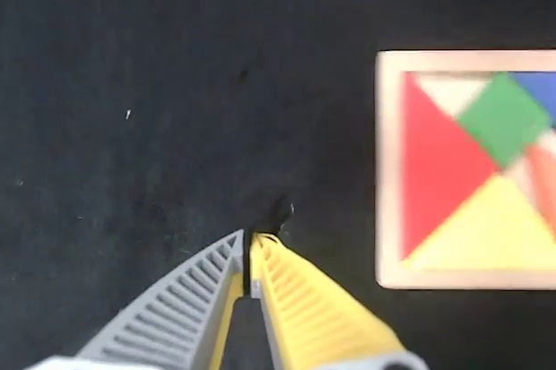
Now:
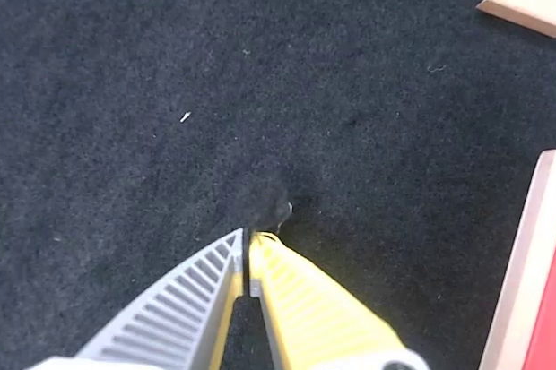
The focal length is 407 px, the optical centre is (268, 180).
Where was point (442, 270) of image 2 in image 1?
[332, 161]
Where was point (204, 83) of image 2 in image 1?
[132, 90]
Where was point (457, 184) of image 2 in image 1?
[326, 100]
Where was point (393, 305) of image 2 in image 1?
[306, 195]
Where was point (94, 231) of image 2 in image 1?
[102, 208]
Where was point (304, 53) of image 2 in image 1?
[191, 45]
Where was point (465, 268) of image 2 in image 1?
[348, 155]
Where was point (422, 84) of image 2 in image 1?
[281, 37]
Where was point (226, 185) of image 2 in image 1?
[171, 152]
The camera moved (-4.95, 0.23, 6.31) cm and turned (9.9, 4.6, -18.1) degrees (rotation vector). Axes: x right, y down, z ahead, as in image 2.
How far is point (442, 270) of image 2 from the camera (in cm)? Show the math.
Match in image 1: (332, 161)
Lens distortion: small
Corrected for the turn = (332, 161) rotated by (-9.9, -4.6, 18.1) degrees = (291, 246)
Shift in x = 291 - 442 = -151 px
Pixels from centre = 291 - 268 = 23 px
Depth = (focal length · move right - pixels from centre · move ahead) / shift = (407 · (-4.95) - 23 · 6.31) / (-151) = (-2014.65 - 145.13) / (-151) = -2159.78 / (-151) = 14.3 cm
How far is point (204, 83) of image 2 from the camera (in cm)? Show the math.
Match in image 1: (132, 90)
Lens distortion: small
Corrected for the turn = (132, 90) rotated by (-9.9, -4.6, 18.1) degrees = (124, 117)
Shift in x = 124 - 204 = -80 px
Pixels from centre = 124 - 268 = -144 px
Depth = (focal length · move right - pixels from centre · move ahead) / shift = (407 · (-4.95) - (-144) · 6.31) / (-80) = (-2014.65 - (-908.64)) / (-80) = -1106.01 / (-80) = 13.8 cm
